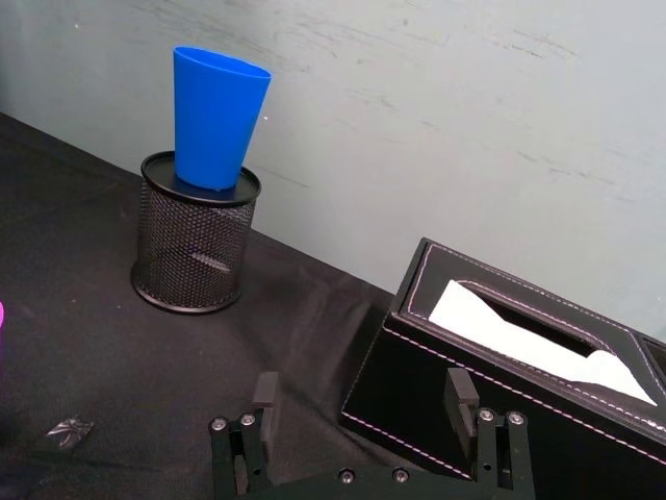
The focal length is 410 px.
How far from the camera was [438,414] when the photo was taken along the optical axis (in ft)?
0.789

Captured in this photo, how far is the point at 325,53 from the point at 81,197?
428 millimetres

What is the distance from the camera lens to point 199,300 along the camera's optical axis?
0.309 m

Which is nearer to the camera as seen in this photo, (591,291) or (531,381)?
(531,381)

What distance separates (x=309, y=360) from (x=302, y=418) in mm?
52

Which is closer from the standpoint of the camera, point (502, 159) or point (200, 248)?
point (200, 248)

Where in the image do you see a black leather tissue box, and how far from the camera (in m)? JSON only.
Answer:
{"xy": [501, 374], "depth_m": 0.216}

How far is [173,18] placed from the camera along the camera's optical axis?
2.294ft

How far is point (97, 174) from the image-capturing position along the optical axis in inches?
17.67

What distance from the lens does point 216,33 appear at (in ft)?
2.253

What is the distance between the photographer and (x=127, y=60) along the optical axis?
0.759 metres

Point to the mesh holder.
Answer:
[199,245]

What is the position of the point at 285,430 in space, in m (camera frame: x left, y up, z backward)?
(0.029, -0.111, -0.251)

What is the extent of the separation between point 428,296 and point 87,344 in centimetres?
21.9

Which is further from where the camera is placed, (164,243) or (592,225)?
(592,225)

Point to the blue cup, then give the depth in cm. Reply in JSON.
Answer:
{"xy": [215, 117], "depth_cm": 25.7}

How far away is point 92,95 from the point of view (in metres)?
0.814

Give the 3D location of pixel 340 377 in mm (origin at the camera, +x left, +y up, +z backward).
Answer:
(-6, -94, -304)

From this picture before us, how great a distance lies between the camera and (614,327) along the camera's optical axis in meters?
0.299

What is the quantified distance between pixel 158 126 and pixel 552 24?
683mm
